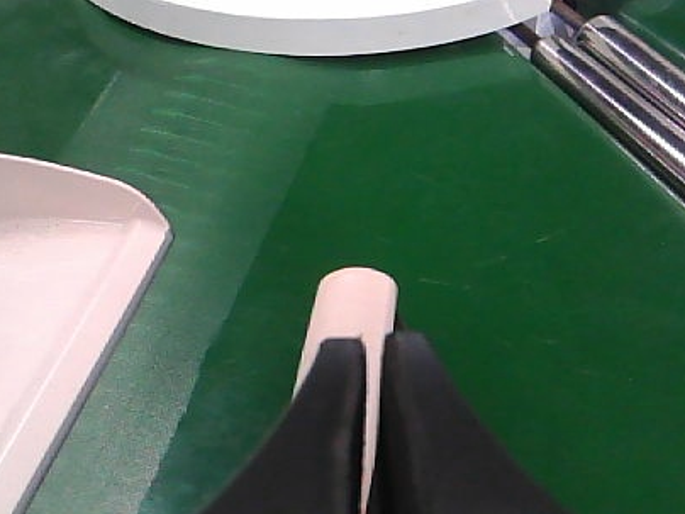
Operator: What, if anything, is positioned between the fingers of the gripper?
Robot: A pale, round-ended bar
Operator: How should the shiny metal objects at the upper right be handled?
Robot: They should be gripped firmly, as their smooth surfaces may slip.
Operator: Does the spot at pixel <345, 304> fall at a range of less than 24 cm from the camera? Write 1 for yes and 0 for no.
Robot: 0
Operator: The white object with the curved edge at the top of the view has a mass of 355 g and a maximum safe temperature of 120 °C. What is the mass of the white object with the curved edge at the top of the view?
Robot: Its mass is 355 g.
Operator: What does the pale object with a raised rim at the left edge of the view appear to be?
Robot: It appears to be a shallow tray.
